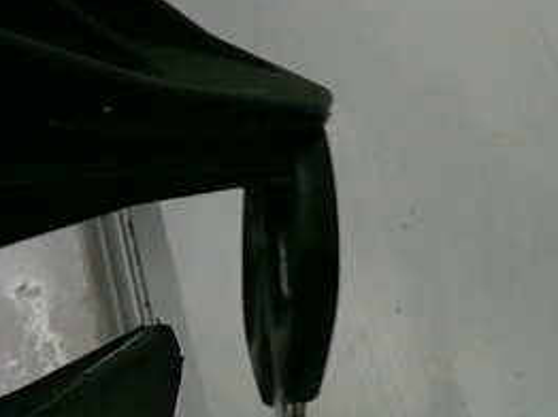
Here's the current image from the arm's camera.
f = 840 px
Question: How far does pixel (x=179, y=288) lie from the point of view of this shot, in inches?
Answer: 16

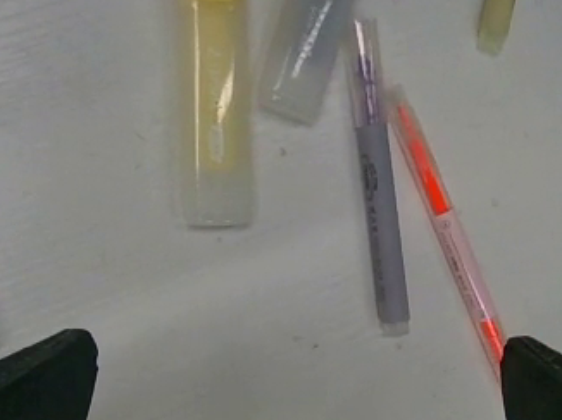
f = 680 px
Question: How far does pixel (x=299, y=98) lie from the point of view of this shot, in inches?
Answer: 10

